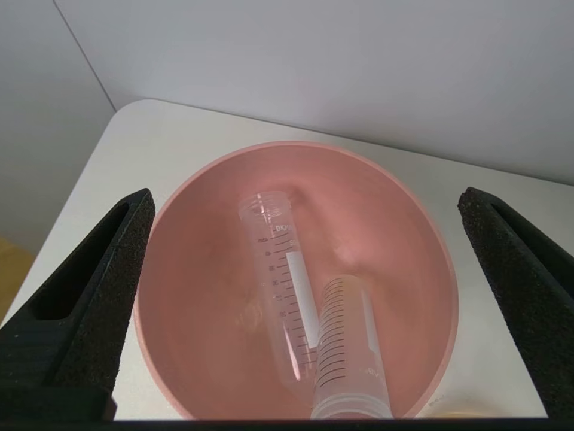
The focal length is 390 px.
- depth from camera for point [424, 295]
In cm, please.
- 20 cm
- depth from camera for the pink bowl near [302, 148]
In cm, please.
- 21 cm
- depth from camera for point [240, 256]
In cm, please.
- 24 cm
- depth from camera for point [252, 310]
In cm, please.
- 24 cm
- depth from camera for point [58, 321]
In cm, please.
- 7 cm
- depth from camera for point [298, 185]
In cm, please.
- 23 cm
